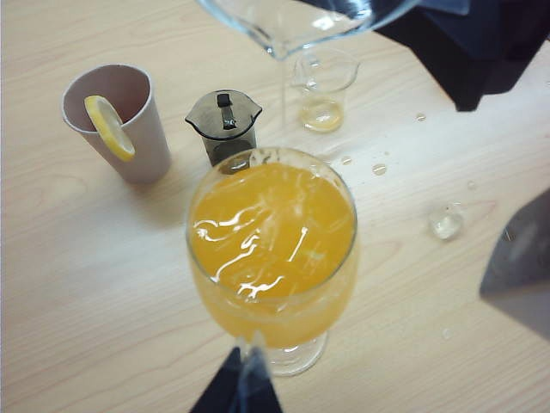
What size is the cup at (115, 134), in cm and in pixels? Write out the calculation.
Physical size ~ 10.4 cm
Endpoints: (99, 67), (127, 180)
Size in pixels = sqrt((127 - 99)**2 + (180 - 67)**2) = 116 px
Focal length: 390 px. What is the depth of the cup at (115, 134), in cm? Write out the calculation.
Distance = focal length * physical size / size in pixels = 390 * 10.4 / 116 = 35.0 cm
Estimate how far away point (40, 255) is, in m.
0.36
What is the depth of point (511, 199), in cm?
37.2
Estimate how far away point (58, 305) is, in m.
0.33
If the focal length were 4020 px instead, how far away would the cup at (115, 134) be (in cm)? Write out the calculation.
Distance = focal length * physical size / size in pixels = 4020 * 10.4 / 116 = 360.4 cm
